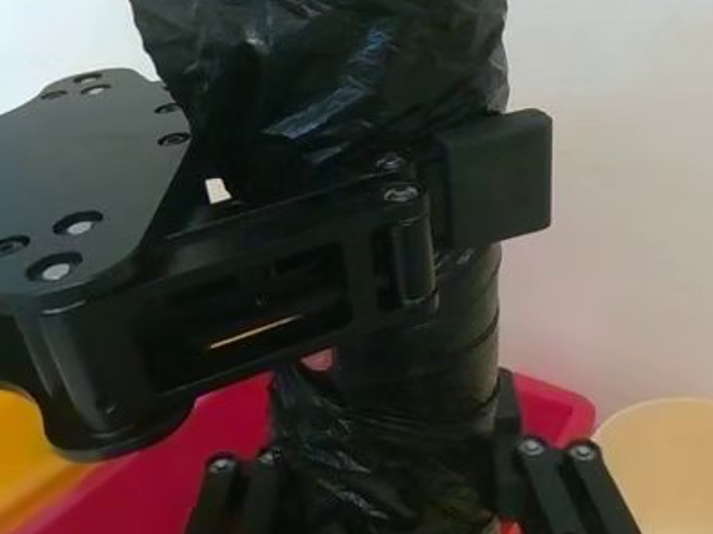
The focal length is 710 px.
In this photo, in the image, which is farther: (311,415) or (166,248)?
(311,415)

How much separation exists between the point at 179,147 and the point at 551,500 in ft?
0.304

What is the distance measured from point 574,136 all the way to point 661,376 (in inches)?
5.39

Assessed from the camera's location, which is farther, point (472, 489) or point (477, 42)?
point (472, 489)

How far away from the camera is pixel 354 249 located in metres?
0.102

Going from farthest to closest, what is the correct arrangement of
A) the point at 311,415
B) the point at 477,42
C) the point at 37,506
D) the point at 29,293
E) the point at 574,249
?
1. the point at 574,249
2. the point at 37,506
3. the point at 311,415
4. the point at 477,42
5. the point at 29,293

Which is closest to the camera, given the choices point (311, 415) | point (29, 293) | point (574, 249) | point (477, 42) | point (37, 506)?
point (29, 293)

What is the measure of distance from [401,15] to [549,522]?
0.302 feet

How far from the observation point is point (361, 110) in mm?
101

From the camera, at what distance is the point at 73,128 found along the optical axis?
4.64 inches

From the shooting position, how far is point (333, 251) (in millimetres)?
105

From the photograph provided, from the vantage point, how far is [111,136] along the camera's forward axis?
11.3cm

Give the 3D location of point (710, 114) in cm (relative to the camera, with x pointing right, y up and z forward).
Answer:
(15.9, 6.9, 31.1)

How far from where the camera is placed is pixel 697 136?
0.318 m

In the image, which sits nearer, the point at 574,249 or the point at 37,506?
the point at 37,506

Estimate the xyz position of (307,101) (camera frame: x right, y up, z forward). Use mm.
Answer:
(-7, 23, 99)

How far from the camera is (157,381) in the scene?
87 mm

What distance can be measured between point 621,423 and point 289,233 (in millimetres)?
263

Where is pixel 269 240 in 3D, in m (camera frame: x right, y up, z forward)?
(-0.012, 0.004, 0.100)

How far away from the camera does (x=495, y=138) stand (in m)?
0.111

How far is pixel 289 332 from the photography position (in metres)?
0.102

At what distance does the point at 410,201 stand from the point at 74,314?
48 mm

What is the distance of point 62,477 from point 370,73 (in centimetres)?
27.3
